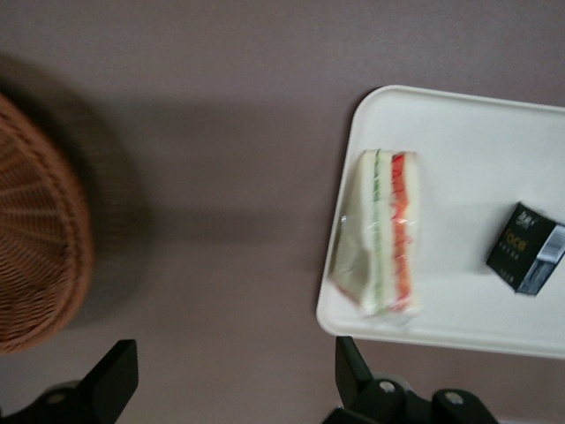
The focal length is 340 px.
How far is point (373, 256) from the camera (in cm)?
30.5
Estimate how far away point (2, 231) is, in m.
0.340
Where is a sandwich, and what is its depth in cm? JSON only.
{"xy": [381, 231], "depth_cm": 30.8}
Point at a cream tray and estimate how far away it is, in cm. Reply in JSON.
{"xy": [477, 142], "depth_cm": 31.2}
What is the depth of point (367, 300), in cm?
30.6
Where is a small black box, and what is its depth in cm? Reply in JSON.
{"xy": [525, 248], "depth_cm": 31.4}
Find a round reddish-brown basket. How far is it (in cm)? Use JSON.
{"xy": [35, 239], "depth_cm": 34.1}
